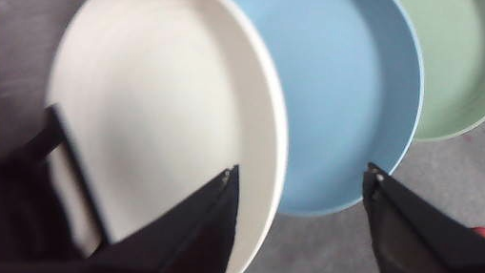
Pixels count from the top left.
| the blue plate @ <338, 35> ahead of fingertips along the gripper's axis | 229 millimeters. |
| sideways alignment to the blue plate @ <338, 35> | 29 millimeters to the right. |
